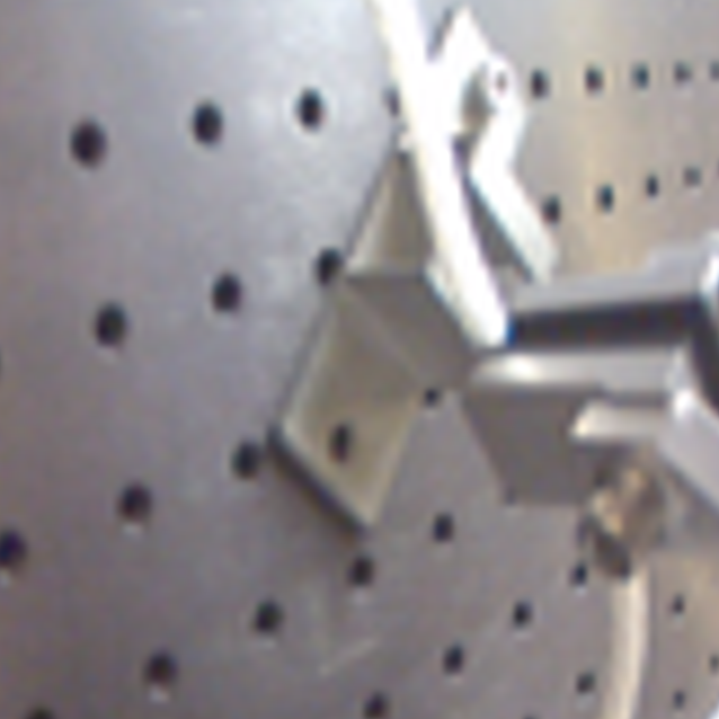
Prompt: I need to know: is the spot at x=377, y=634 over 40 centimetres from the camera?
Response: No

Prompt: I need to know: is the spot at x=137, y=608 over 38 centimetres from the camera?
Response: No

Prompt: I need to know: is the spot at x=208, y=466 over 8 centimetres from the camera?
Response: Yes

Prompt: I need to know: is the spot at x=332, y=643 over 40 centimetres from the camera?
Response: No

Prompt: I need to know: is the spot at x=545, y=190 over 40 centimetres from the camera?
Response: No

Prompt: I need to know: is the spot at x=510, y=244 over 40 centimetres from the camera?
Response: No

